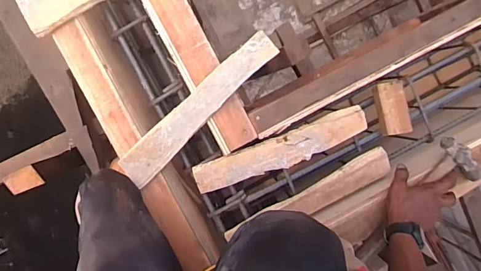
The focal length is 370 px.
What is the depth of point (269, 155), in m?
0.704
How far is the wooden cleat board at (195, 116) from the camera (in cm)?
65.7
